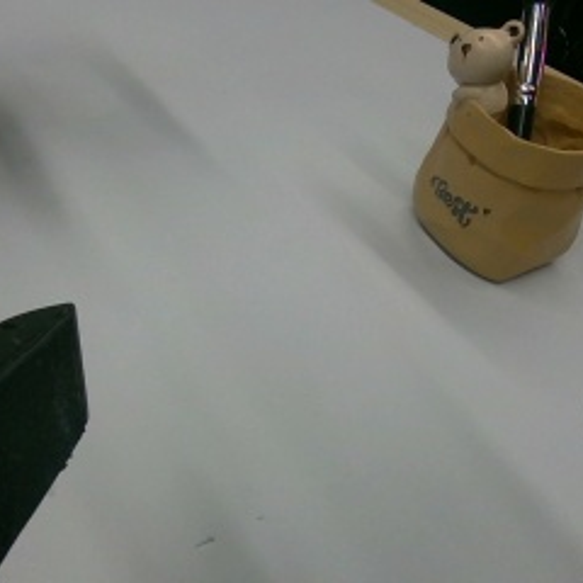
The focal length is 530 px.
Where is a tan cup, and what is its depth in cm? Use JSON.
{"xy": [506, 188], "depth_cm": 22.7}
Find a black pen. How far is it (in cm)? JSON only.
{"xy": [535, 32], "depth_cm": 24.1}
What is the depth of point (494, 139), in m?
0.222
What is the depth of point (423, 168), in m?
0.273
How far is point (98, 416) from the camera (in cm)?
19.9
